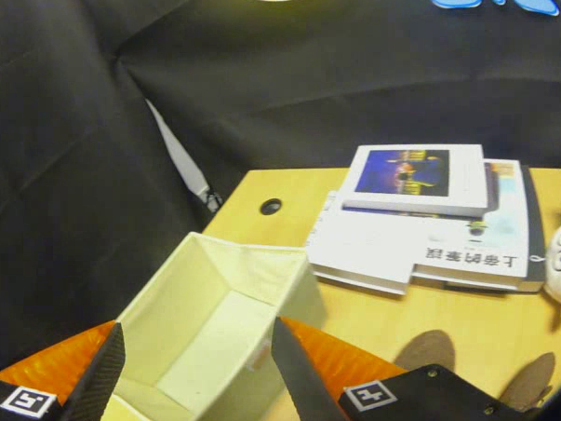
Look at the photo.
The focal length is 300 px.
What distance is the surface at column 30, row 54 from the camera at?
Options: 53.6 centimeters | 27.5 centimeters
53.6 centimeters
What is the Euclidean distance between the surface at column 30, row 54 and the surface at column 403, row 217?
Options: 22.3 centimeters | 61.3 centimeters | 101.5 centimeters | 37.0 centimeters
101.5 centimeters
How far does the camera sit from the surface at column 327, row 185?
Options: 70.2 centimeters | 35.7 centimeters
70.2 centimeters
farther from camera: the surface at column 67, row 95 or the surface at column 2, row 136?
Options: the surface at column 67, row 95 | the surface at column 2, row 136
the surface at column 67, row 95
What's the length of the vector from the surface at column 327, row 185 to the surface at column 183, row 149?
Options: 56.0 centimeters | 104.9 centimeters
56.0 centimeters
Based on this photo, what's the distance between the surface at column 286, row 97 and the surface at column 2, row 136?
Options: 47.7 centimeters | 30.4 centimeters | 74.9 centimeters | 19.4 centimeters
74.9 centimeters
